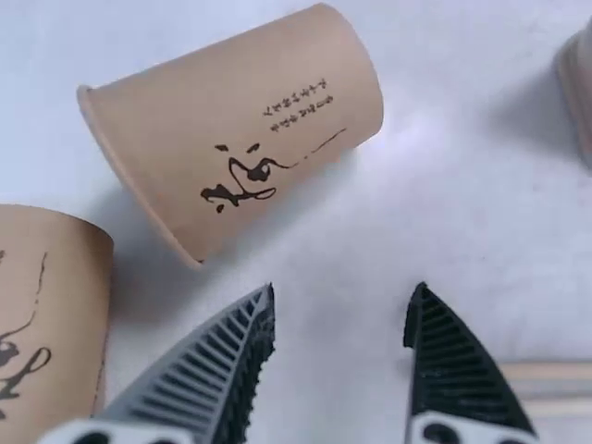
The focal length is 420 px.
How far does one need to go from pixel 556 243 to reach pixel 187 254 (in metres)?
0.125

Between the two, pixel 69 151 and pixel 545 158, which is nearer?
pixel 545 158

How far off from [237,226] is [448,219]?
8.0 centimetres

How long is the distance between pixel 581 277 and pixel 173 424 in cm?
13.7

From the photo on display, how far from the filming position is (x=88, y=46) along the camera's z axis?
0.232 metres

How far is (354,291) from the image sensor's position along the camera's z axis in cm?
15.9

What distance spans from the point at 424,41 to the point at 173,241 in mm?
136

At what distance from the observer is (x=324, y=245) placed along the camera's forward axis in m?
0.167

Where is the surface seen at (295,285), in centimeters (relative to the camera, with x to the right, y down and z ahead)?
(0.0, 2.4, 16.6)

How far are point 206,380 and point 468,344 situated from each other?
60 millimetres

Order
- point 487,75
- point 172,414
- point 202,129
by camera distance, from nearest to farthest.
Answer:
point 172,414 → point 202,129 → point 487,75

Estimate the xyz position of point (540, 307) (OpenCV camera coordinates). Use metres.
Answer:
(0.083, 0.028, 0.142)

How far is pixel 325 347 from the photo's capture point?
0.156 meters

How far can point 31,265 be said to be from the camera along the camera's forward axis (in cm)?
13.0

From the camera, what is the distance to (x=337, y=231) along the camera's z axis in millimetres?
167

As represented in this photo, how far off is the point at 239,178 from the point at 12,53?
0.700 ft

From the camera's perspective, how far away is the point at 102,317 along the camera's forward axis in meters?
0.147

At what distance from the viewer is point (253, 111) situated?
123mm

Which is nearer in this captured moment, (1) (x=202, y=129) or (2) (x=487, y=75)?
(1) (x=202, y=129)

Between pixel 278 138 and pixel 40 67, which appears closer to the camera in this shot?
pixel 278 138

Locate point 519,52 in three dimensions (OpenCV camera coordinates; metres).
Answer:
(0.090, -0.069, 0.168)

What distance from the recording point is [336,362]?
0.505 feet

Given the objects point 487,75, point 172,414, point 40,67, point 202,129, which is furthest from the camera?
point 40,67
